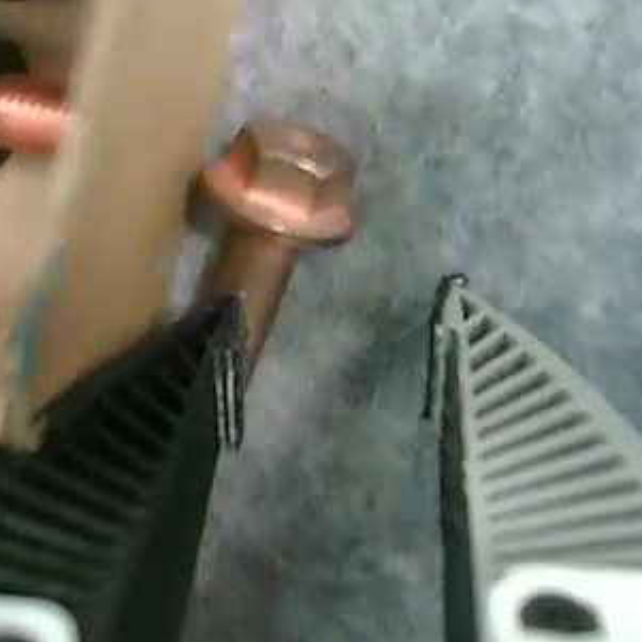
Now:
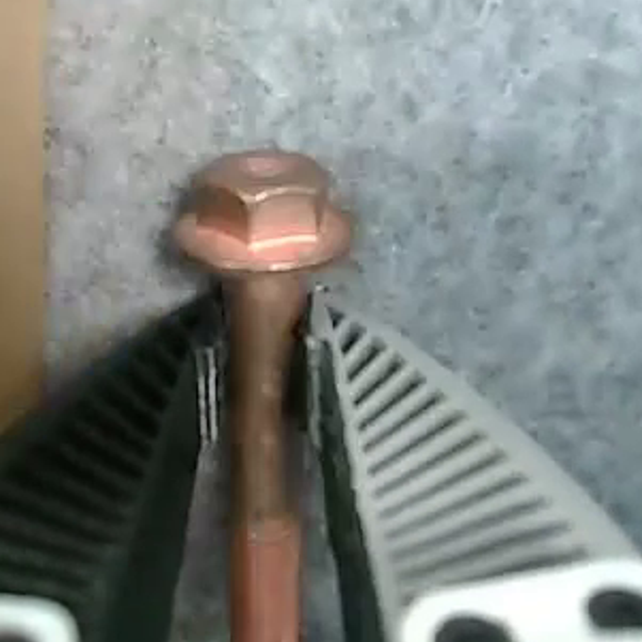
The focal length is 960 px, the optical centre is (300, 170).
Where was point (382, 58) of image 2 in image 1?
[327, 9]
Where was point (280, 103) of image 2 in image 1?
[235, 46]
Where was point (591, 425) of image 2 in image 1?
hidden
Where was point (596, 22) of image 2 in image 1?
out of view
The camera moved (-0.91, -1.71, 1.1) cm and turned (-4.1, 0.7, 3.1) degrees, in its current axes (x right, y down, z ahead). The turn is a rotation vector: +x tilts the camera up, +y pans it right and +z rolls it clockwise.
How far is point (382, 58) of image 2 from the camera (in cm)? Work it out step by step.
Match in image 1: (327, 9)
Lens distortion: small
Without the rotation = (327, 9) rotated by (4.1, -0.7, -3.1) degrees = (305, -63)
Shift in y = -63 − 58 = -121 px
Pixels from centre = -63 − 170 = -233 px
Depth = (focal length × move down − pixels from centre × move ahead) / shift = (960 × (-1.71) − (-233) × 1.1) / (-121) = (-1641.6 − (-256.3)) / (-121) = -1385.3 / (-121) = 11.4 cm
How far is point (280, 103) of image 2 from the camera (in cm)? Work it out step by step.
Match in image 1: (235, 46)
Lens distortion: small
Without the rotation = (235, 46) rotated by (4.1, -0.7, -3.1) degrees = (214, -21)
Shift in y = -21 − 103 = -124 px
Pixels from centre = -21 − 170 = -191 px
Depth = (focal length × move down − pixels from centre × move ahead) / shift = (960 × (-1.71) − (-191) × 1.1) / (-124) = (-1641.6 − (-210.1)) / (-124) = -1431.5 / (-124) = 11.5 cm
